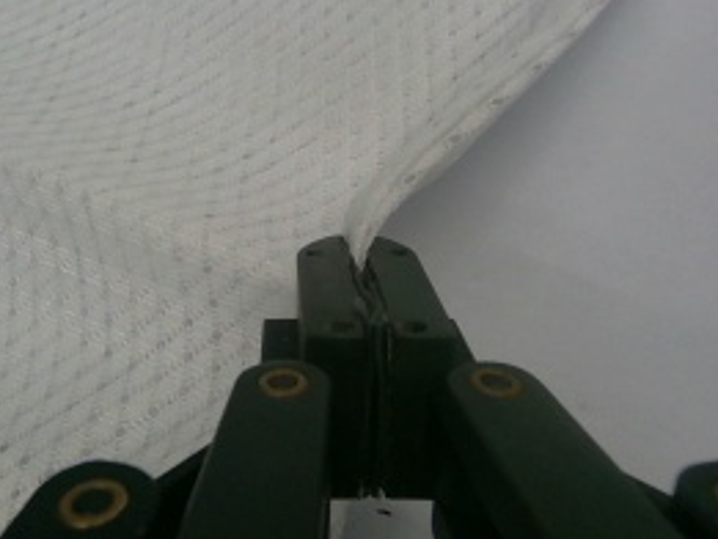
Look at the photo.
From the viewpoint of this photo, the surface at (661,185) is 15.1 cm away.
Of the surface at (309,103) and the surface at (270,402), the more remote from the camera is the surface at (309,103).
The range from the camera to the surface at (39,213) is 14.7 cm.
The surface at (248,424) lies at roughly 6.4 cm from the camera.
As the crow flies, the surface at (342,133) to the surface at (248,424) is 9.1 cm.
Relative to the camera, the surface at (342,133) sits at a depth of 14.0 cm.
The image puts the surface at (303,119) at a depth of 14.7 cm.
